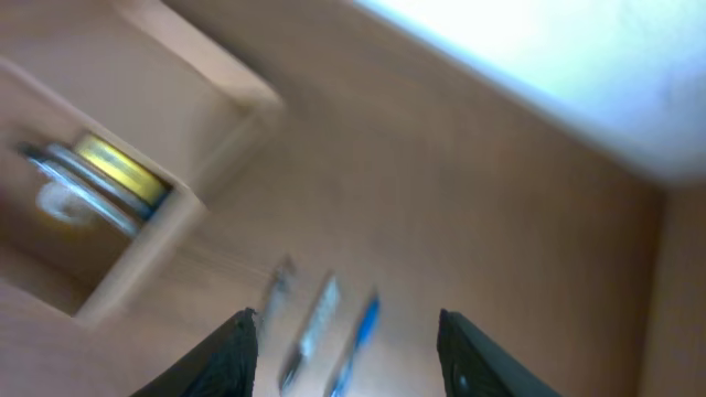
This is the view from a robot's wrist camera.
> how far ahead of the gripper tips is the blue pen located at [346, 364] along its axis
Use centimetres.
23.3 centimetres
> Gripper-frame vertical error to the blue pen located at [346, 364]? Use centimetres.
down by 28.7 centimetres
